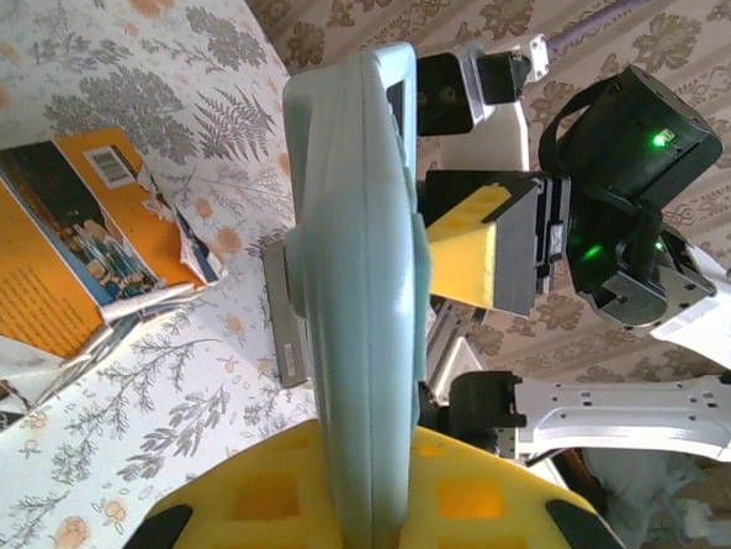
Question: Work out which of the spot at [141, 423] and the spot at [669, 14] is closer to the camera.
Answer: The spot at [141, 423]

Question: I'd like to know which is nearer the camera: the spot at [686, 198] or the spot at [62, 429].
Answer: The spot at [62, 429]

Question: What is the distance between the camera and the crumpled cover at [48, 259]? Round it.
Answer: 0.32 m

